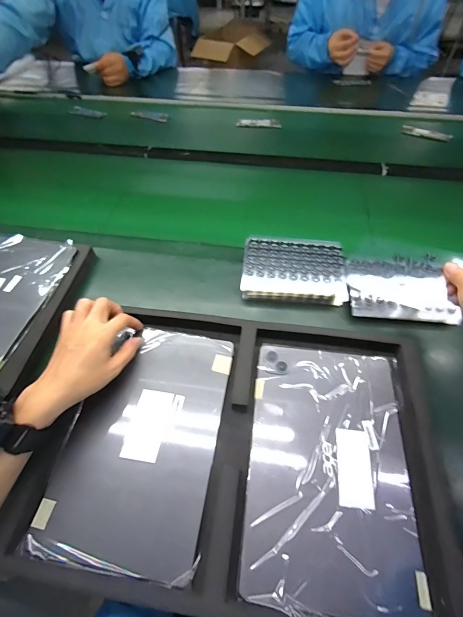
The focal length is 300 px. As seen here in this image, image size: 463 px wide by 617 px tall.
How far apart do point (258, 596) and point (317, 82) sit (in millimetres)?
1556

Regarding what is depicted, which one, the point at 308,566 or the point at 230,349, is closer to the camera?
the point at 308,566

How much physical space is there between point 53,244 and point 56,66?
4.191 ft

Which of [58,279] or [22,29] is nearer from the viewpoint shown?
[58,279]

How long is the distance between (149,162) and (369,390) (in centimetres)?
70.0

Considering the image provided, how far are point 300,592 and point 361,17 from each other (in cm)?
150.3

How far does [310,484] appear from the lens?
1.044ft

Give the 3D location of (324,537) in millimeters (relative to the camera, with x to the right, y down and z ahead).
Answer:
(90, 221, 294)

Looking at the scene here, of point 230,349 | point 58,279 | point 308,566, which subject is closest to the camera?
point 308,566

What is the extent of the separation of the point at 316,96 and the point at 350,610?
1.549 meters

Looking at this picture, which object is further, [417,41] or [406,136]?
[417,41]

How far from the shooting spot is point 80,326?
1.166ft

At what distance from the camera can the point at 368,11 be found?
3.329 ft

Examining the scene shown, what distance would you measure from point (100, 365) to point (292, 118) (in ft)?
3.081

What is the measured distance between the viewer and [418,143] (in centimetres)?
86.7

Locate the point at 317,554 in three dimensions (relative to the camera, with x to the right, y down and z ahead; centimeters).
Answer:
(8.1, 23.2, 28.7)

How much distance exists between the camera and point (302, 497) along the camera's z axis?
31.3 centimetres

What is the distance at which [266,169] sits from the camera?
0.740 m

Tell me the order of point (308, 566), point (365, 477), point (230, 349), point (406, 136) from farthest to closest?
1. point (406, 136)
2. point (230, 349)
3. point (365, 477)
4. point (308, 566)

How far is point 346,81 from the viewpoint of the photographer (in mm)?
1088

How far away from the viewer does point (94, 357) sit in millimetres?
338

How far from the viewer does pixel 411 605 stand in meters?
0.265

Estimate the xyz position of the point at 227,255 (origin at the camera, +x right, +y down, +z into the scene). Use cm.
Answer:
(-0.7, -9.2, 52.9)
